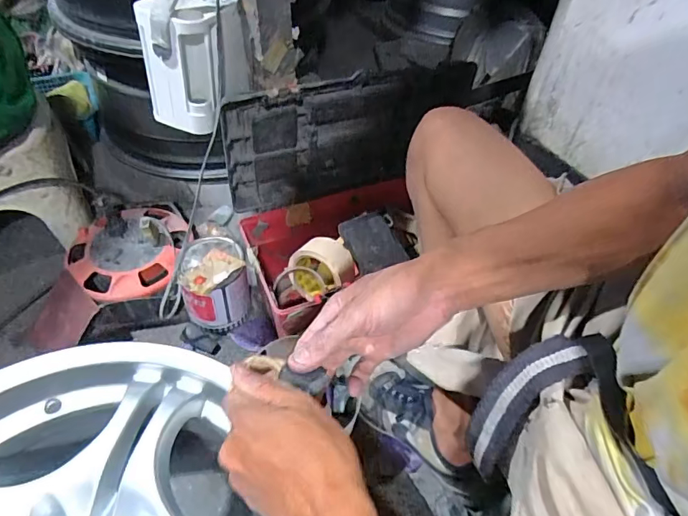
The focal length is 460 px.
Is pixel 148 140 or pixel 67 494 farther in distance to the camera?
pixel 148 140

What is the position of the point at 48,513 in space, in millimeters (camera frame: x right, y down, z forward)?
(-267, 231, 436)

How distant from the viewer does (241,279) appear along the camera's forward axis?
0.709m

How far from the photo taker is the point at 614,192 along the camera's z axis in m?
0.373

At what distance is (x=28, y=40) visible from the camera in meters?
1.085

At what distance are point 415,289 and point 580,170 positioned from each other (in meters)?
0.384

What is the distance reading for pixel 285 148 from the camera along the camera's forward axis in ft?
2.297

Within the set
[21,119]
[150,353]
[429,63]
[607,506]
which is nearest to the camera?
[607,506]

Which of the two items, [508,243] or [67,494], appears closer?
[508,243]

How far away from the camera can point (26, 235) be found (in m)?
0.816

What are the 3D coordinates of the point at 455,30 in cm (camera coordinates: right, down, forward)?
(29.3, -59.8, 116.5)

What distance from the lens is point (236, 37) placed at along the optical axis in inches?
22.85

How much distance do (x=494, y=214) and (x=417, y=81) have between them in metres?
0.297

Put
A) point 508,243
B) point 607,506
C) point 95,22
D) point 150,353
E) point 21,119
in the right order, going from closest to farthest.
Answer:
point 607,506, point 508,243, point 150,353, point 21,119, point 95,22

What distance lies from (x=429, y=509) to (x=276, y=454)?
0.407 m

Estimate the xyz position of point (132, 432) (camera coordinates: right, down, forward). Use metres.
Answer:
(-0.220, 0.181, 0.494)

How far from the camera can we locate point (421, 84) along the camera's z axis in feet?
2.327

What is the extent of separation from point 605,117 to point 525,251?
0.297m

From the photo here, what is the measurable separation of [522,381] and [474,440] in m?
0.107

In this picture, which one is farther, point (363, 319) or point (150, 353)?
point (150, 353)

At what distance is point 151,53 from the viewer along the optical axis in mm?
556

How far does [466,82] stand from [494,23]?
55.8 centimetres

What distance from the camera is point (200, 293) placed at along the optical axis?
661 mm
